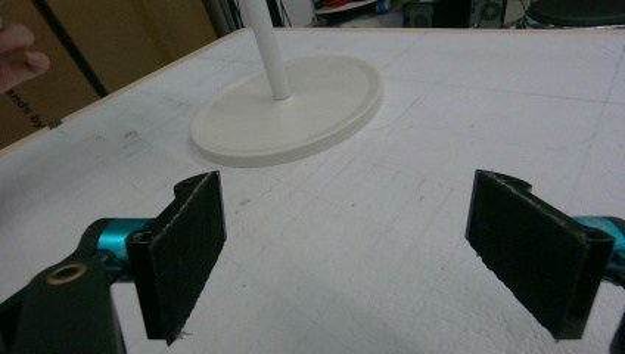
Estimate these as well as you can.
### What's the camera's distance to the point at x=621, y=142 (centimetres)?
about 20.3 cm

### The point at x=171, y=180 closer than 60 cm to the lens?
yes

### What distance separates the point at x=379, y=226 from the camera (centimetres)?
about 19.6 cm

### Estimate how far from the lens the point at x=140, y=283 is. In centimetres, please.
about 6.6 cm

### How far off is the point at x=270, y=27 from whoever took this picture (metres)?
about 0.300 m

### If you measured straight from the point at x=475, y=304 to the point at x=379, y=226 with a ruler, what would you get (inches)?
about 2.6 in

